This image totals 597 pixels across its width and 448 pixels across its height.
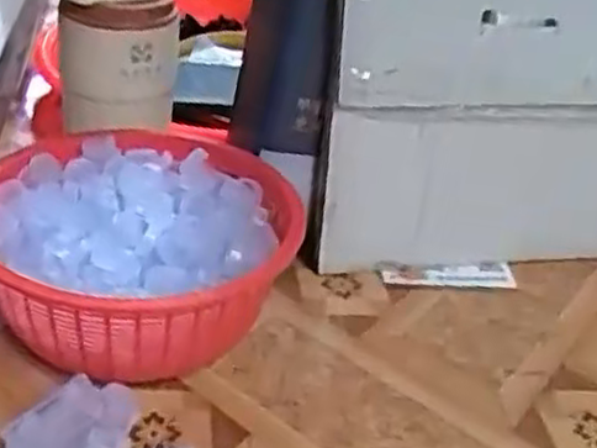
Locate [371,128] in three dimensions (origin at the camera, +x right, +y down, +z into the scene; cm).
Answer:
(4.6, -5.9, 56.0)

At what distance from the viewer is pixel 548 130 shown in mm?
575

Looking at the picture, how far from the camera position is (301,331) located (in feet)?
1.800

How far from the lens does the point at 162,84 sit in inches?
23.63

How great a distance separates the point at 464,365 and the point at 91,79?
0.292 metres

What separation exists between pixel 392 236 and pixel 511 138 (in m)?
0.112

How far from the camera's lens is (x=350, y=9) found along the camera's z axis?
508 millimetres

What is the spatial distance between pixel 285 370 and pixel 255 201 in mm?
104

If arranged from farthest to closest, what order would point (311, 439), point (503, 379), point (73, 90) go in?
point (73, 90) → point (503, 379) → point (311, 439)

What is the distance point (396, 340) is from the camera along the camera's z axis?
0.546m

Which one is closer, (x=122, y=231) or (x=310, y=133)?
(x=122, y=231)

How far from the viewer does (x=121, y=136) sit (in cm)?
57.3

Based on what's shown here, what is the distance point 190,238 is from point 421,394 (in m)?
0.157

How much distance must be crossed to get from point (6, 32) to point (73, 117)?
1.544m

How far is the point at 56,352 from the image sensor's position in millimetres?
469

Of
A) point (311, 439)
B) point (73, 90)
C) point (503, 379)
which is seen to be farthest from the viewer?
point (73, 90)

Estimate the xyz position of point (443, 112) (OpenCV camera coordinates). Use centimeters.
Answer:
(9.0, -6.9, 55.8)

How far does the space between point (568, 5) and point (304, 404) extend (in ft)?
1.127

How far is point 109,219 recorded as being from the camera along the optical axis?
1.702ft

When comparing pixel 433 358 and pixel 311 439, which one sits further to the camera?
pixel 433 358

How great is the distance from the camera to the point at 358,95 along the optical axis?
539mm

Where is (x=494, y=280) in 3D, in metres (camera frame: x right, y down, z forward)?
(0.132, 0.038, 0.608)

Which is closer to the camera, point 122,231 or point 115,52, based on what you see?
point 122,231
